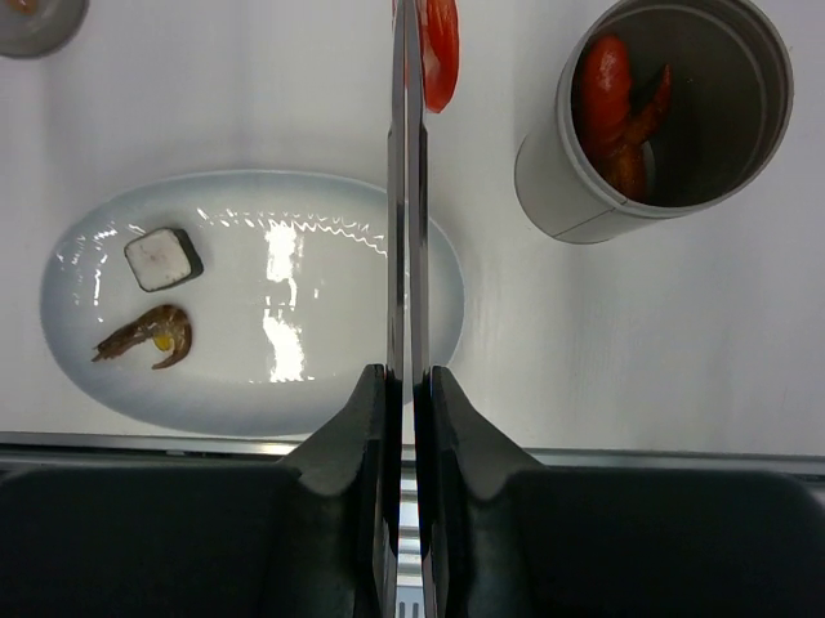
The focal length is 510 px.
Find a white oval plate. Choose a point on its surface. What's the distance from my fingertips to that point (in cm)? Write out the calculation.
Where the fingertips would meet: pixel (411, 380), depth ≈ 14.9 cm
White oval plate: pixel (285, 305), depth ≈ 39.2 cm
Forward = object depth − fingertip depth = 39.2 − 14.9 = 24.3 cm
Right of the fingertips ≈ -10.1 cm
Down from the fingertips ≈ -2.6 cm
Distance = √(forward² + right² + down²) = √(24.3² + (-10.1)² + (-2.6)²) = 26.4 cm
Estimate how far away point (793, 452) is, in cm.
38.4
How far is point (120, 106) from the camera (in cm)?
39.7
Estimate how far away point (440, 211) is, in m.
0.389
